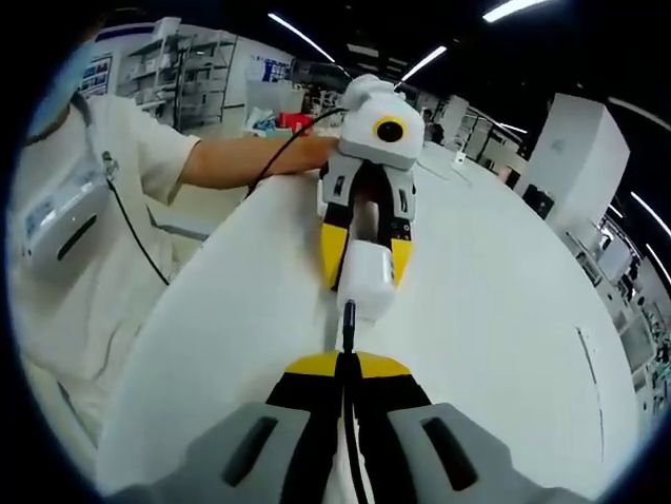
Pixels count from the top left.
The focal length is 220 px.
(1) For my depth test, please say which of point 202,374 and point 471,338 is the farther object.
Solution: point 471,338
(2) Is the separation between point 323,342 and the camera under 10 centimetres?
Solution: no
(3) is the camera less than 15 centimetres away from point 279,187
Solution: no
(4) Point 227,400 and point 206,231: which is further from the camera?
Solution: point 206,231
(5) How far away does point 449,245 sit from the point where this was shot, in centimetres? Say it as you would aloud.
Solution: twenty-eight centimetres
